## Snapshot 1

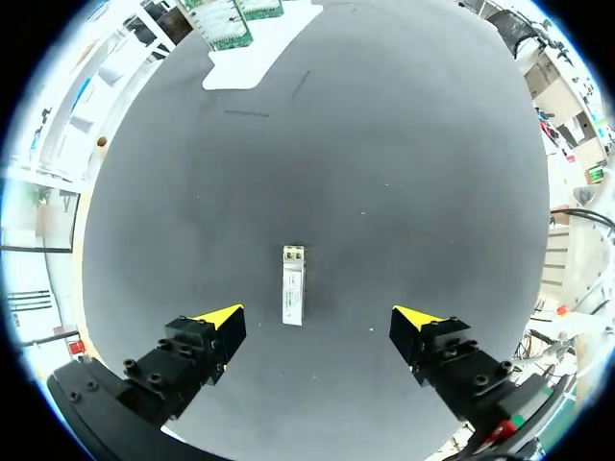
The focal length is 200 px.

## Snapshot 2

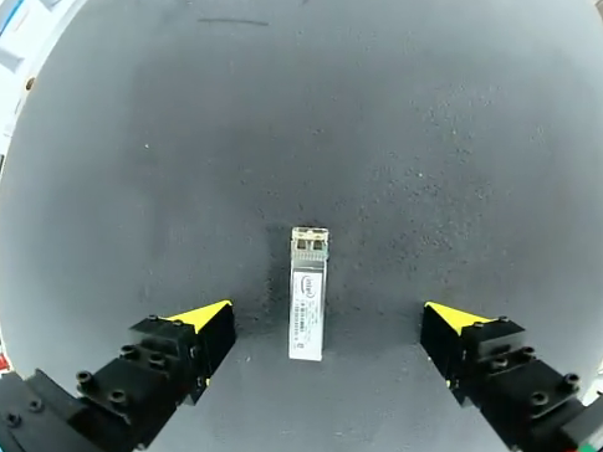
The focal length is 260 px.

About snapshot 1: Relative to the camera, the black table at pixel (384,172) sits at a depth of 13.8 cm.
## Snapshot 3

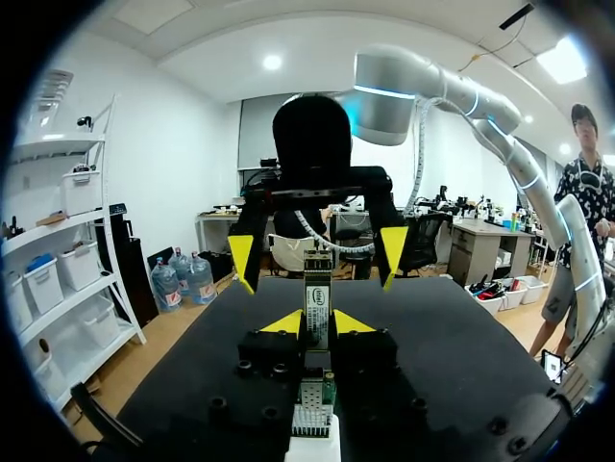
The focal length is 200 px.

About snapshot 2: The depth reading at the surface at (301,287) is 9.9 cm.
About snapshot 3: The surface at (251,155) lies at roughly 306.3 cm from the camera.
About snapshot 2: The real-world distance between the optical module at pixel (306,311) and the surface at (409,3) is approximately 17.8 cm.
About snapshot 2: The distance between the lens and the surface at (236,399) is 10.5 cm.
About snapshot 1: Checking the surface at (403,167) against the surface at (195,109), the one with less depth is the surface at (403,167).
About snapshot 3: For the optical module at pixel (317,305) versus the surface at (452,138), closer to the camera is the optical module at pixel (317,305).
